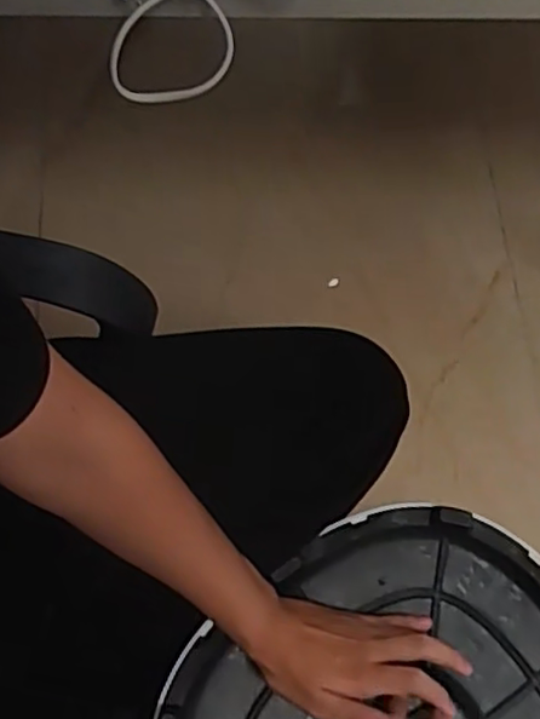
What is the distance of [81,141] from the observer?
1270mm

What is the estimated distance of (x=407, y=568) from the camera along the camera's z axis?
67.2 centimetres

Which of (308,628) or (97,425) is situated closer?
(97,425)

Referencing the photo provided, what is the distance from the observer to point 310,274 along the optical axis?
1340 millimetres

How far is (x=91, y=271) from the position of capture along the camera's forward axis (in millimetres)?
588

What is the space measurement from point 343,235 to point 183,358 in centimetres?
70.5

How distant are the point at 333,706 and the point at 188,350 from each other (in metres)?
0.300

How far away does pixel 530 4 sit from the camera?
1.722 ft

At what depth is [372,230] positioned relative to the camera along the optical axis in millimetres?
1267

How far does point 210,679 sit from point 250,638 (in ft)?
0.246

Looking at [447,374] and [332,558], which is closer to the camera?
[332,558]

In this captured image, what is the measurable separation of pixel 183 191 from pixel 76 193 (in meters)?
0.202

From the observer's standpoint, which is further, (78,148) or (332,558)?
(78,148)

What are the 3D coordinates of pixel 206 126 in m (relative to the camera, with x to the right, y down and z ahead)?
(-0.103, -0.376, 1.182)

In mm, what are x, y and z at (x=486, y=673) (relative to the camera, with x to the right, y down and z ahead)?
(184, 267, 660)

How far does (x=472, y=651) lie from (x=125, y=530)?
348 mm

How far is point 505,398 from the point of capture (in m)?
1.282

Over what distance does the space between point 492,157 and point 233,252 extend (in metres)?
0.501

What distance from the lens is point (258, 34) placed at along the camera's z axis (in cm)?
99.7

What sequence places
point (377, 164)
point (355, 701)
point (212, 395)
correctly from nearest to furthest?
point (355, 701) < point (212, 395) < point (377, 164)

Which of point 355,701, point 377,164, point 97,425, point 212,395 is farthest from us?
point 377,164

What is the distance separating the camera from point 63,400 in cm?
41.4

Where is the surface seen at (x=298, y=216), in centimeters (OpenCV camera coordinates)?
(4.9, -24.7, 127.4)
